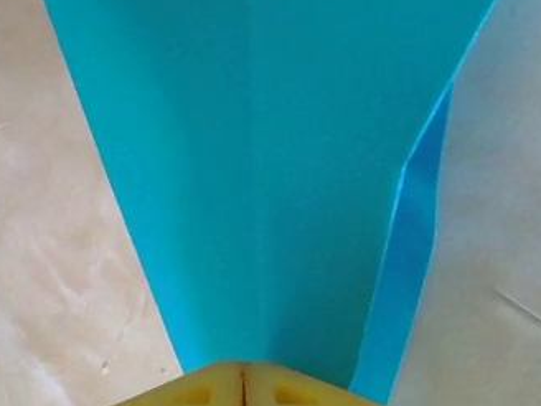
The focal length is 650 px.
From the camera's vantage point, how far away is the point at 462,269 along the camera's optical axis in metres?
0.092

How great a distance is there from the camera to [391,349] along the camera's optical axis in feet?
0.323

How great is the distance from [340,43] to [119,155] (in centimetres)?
5.2

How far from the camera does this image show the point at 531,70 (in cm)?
8.4

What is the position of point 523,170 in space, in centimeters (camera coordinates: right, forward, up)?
(3.3, 8.6, 0.4)

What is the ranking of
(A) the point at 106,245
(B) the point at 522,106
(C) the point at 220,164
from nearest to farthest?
(B) the point at 522,106, (C) the point at 220,164, (A) the point at 106,245

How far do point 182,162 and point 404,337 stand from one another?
0.161 feet

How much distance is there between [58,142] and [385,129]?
0.078m

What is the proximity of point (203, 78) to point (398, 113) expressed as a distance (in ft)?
0.121

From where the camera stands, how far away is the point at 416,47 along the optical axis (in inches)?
3.61

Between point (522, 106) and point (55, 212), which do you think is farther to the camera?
point (55, 212)

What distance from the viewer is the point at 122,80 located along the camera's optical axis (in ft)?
0.410

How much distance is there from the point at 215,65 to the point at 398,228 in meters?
0.042

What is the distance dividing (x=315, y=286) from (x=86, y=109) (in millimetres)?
63

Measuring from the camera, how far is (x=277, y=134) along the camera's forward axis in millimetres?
105

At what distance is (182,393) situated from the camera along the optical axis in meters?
0.082

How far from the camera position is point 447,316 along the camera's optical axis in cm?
9.4

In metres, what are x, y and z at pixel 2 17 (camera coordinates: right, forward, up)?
(-0.064, 0.150, 0.044)

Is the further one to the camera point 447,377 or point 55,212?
point 55,212

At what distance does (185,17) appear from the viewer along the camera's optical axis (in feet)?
0.375

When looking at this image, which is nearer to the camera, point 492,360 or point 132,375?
point 492,360

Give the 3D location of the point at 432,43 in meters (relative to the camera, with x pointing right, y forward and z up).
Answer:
(0.023, 0.091, 0.022)

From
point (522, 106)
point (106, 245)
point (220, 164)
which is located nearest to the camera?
point (522, 106)
